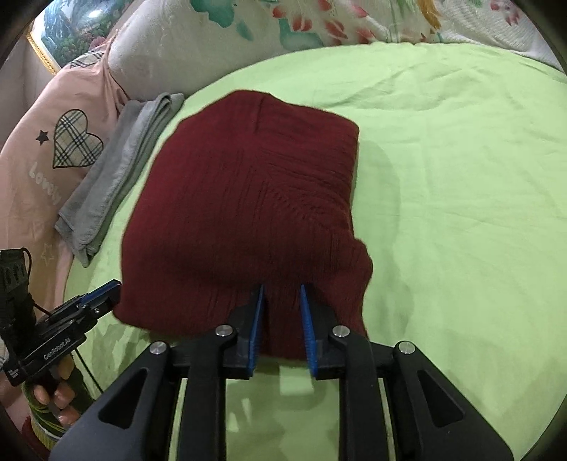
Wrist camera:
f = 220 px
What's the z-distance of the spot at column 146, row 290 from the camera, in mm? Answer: 136 millimeters.
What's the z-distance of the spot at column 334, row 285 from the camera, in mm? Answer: 114 millimeters.
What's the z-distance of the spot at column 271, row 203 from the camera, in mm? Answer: 129 millimeters.
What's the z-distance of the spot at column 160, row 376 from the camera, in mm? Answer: 52 millimeters.
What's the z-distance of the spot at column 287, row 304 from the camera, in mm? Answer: 119 millimeters.
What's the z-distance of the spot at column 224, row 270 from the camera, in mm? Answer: 127 millimeters.
